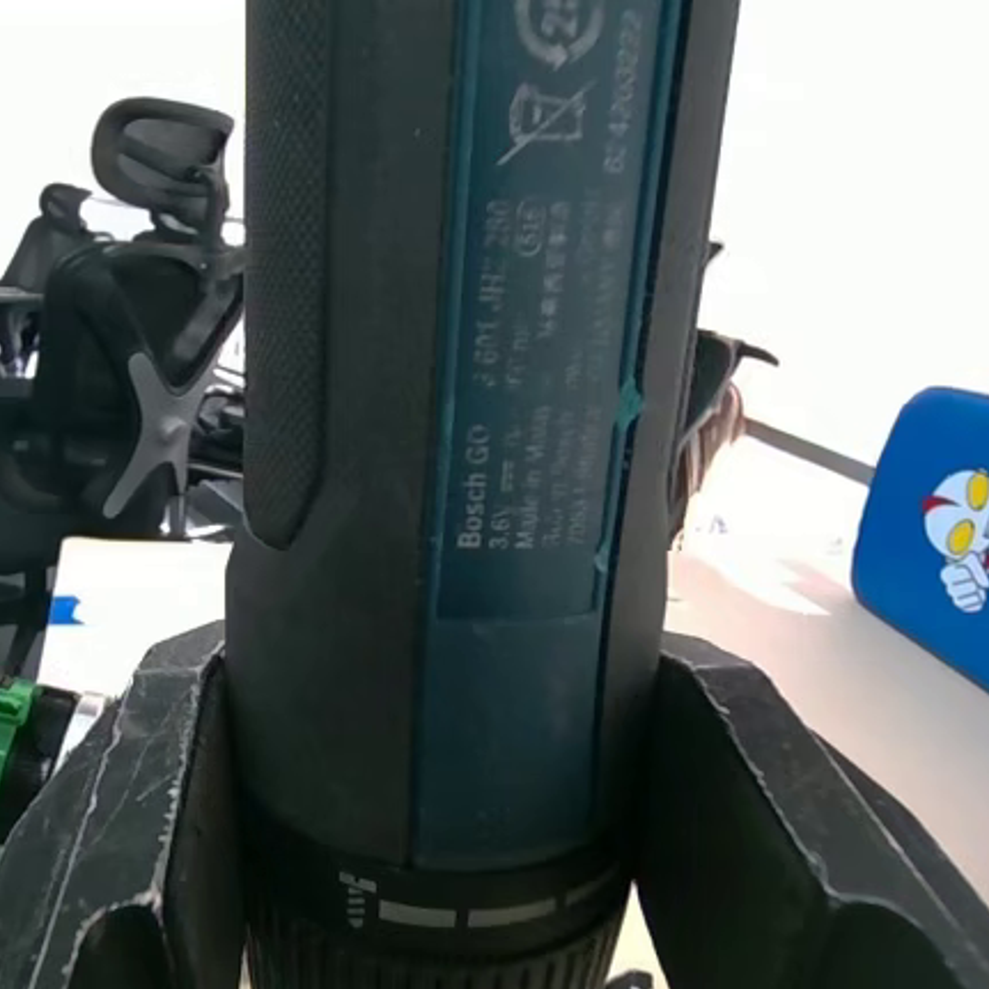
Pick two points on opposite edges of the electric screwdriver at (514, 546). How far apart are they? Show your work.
Actual size ≈ 3.2 cm
Opposite edges: (241, 537), (663, 552)
Size in the image = sqrt((663 - 241)^2 + (552 - 537)^2) = 422 px
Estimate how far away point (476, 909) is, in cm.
7.2
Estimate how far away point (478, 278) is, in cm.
5.8
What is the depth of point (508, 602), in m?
0.063
